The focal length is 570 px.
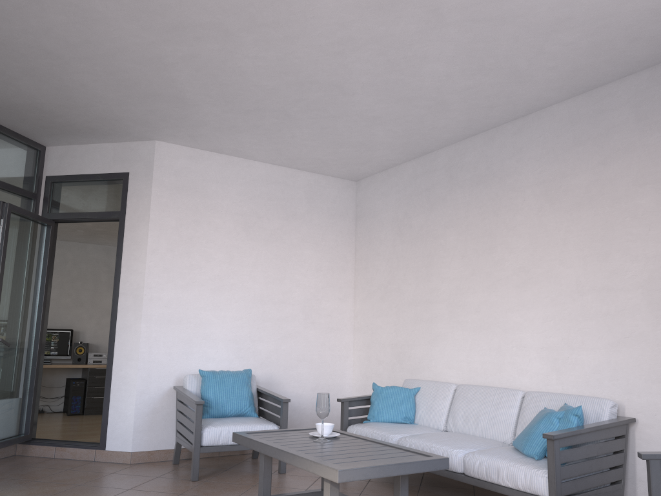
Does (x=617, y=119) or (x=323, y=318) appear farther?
(x=323, y=318)

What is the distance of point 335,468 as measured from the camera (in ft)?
8.92

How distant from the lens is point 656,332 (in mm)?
3546

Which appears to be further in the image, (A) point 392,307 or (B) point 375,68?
(A) point 392,307

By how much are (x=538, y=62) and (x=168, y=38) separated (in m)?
2.37

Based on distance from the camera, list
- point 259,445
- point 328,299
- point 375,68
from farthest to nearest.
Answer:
1. point 328,299
2. point 375,68
3. point 259,445

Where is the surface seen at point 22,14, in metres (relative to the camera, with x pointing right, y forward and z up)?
(-1.79, 3.33, 1.36)

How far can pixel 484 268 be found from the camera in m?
4.79

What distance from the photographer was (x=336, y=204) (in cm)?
639

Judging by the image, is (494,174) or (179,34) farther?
(494,174)

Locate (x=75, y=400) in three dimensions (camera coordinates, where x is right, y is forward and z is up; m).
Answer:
(-3.83, 8.60, -2.29)

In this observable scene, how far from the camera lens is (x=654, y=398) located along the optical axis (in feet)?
11.5

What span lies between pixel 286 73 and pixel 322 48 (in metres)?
0.44

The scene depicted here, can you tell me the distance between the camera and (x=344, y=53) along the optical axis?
3679 millimetres

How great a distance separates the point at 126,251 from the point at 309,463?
311cm

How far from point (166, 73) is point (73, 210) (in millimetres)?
2131

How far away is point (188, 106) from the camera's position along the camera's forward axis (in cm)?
457

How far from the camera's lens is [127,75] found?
4070mm

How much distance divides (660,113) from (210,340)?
4071mm

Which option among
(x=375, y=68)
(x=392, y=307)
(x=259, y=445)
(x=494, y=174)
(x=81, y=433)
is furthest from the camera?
(x=81, y=433)

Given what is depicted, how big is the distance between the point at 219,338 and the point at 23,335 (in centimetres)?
171

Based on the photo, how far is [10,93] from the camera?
442 centimetres

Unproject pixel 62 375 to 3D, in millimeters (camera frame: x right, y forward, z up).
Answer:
(-4232, 9053, -2016)
